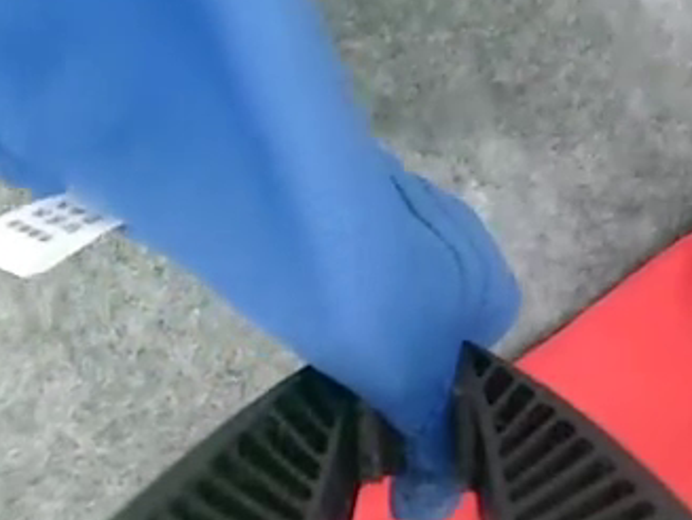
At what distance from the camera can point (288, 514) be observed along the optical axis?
3.97 inches

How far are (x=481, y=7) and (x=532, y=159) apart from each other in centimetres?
4.7

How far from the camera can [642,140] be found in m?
0.278

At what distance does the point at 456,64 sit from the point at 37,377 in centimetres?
14.3

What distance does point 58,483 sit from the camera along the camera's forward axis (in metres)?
0.280

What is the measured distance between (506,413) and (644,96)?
0.608 ft

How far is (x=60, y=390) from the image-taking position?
0.277m

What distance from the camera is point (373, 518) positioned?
0.257m

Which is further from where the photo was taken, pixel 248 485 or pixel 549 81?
pixel 549 81

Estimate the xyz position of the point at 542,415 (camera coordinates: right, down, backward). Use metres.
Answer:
(0.024, 0.019, -0.115)

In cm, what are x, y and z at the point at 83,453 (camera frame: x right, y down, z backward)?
(-7.0, 5.3, -28.0)

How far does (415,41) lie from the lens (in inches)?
10.57

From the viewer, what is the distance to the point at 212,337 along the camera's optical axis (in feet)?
0.912

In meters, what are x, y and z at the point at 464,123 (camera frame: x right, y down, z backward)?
(0.034, -0.040, -0.273)

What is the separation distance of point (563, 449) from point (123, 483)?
20.0cm

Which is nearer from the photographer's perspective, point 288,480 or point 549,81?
point 288,480

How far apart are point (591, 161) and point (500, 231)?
0.114 ft

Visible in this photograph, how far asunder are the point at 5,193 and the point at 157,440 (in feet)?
0.257

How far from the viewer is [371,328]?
127mm

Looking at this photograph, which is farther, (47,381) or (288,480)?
(47,381)

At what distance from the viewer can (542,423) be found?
0.115 m
